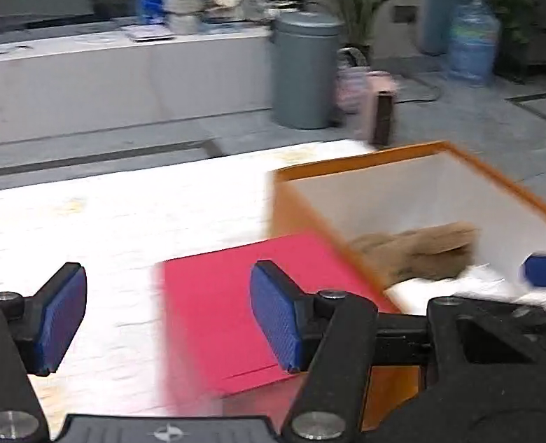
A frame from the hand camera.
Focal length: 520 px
Pixel (143, 43) sits one hundred sixty-eight centimetres from the camera.
From the look of it, pixel (34, 258) is forty-nine centimetres from the camera.
Of pixel (243, 216) and pixel (102, 100), the more remote from the camera is pixel (102, 100).
Pixel (411, 133) and pixel (243, 216) are one hundred forty-five centimetres apart.
Measured from the camera, pixel (164, 268) is thirty-two centimetres away.
From pixel (381, 223) to pixel (34, 258) it is thirty-six centimetres.
Between pixel (381, 223) and pixel (411, 133), the nearer to the camera turns out to be pixel (381, 223).
Measured point to point, pixel (164, 268) and pixel (143, 43) are one hundred fifty-five centimetres apart.
